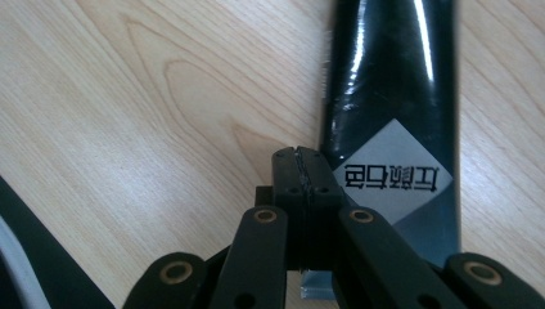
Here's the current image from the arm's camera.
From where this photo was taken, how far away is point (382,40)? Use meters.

Approximately 0.077m

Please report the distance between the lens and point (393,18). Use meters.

Approximately 0.075m

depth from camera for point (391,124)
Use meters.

Approximately 0.079m

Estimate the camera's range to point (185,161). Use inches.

Approximately 5.0in

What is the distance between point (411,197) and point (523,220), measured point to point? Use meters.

Approximately 0.066m

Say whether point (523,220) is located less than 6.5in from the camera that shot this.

Yes

